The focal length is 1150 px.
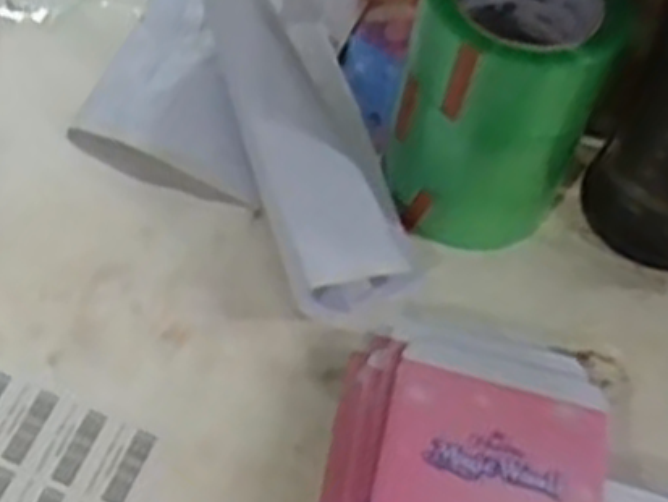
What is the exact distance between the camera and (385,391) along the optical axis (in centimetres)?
60.0

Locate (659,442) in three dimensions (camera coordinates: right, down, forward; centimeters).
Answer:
(17.9, 10.6, 65.9)

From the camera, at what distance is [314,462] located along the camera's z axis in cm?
62.4

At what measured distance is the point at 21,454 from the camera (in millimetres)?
608

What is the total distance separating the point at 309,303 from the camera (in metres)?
0.664

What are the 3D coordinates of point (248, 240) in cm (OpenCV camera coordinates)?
(-5.3, -0.6, 70.4)

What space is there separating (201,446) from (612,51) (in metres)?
0.304

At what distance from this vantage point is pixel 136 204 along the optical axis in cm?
71.2

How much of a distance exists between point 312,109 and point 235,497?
0.782 ft

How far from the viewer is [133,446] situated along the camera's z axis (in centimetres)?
61.3

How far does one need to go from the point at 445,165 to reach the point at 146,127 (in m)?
0.191

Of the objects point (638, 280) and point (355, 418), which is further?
point (638, 280)

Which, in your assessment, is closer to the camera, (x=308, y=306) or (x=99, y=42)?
(x=308, y=306)

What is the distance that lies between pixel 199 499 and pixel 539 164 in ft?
0.898

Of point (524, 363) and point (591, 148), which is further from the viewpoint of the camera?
point (591, 148)

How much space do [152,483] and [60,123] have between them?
26.1 centimetres

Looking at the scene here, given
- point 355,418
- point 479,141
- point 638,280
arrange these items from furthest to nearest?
point 638,280, point 479,141, point 355,418

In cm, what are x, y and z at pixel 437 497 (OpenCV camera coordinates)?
(4.9, 11.9, 56.6)

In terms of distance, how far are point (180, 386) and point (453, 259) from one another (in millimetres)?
191

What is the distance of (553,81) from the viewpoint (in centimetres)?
62.2

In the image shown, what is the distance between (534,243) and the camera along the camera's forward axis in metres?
0.735

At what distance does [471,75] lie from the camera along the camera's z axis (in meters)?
0.617

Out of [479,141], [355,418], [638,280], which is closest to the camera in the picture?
[355,418]
